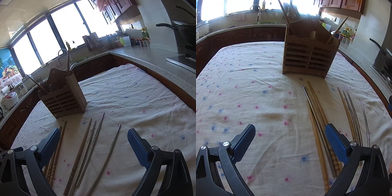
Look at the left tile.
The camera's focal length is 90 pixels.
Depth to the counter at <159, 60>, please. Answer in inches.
14.3

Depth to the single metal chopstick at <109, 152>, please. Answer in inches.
6.8

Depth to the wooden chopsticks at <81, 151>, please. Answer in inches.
7.8

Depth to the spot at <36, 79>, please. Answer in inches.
73.6

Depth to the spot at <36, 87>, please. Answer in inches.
55.0

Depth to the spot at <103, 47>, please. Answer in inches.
60.2

